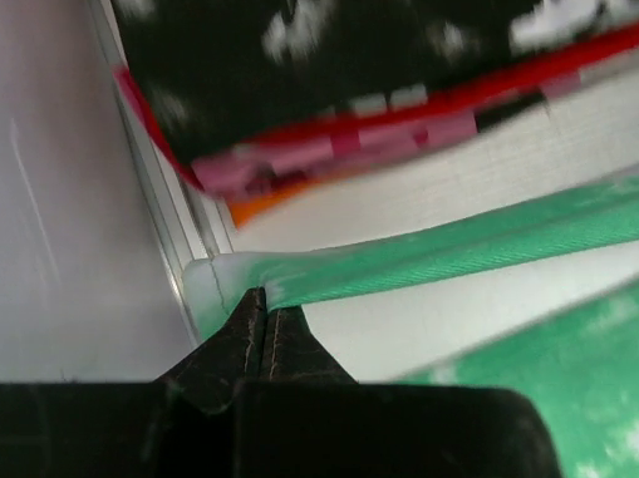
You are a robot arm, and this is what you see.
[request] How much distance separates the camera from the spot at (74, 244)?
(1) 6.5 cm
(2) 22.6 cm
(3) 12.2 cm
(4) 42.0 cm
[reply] 2
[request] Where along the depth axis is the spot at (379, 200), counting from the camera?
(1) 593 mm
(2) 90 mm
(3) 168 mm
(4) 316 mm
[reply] 4
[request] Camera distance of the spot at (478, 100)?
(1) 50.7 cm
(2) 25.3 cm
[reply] 2
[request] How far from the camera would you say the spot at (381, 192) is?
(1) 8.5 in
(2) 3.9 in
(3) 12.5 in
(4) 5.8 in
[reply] 3
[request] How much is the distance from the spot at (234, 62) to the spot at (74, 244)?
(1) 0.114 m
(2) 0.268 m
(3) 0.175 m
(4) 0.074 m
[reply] 1
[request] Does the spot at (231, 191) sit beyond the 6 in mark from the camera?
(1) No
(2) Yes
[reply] 2
